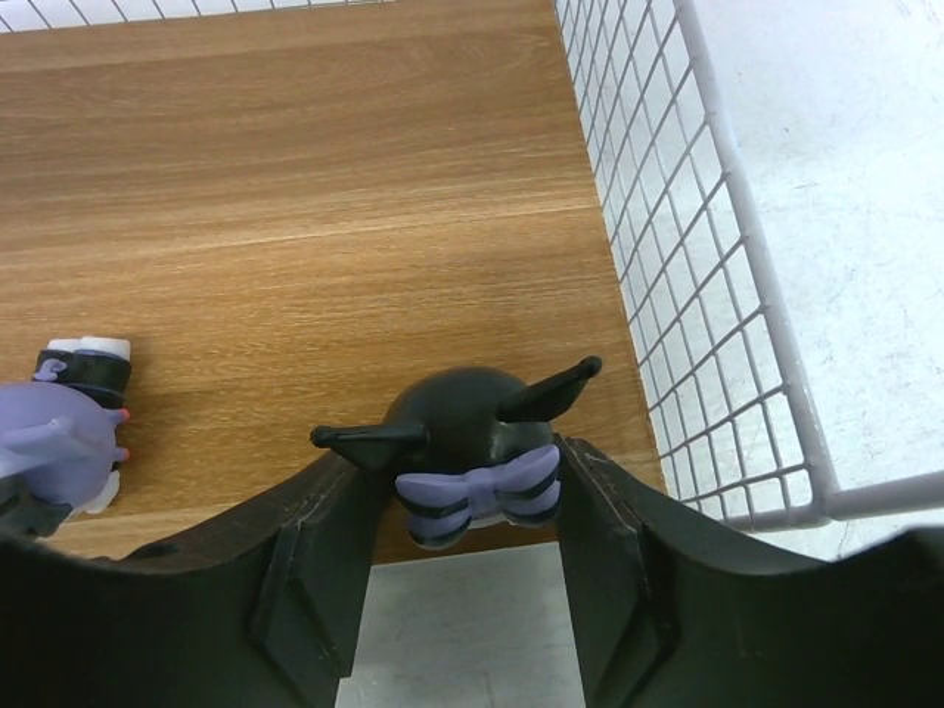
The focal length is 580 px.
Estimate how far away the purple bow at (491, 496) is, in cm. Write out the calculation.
Actual span ≈ 2.8 cm
Edge pixels: (411, 513), (560, 483)
Span in the image = √((560 − 411)² + (513 − 483)²) = 152 px
Depth = focal length × actual span / span in the image = 580 × 2.8 / 152 = 10.7 cm
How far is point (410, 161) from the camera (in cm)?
18.3
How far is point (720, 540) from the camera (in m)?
0.081
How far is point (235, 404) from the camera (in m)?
0.156
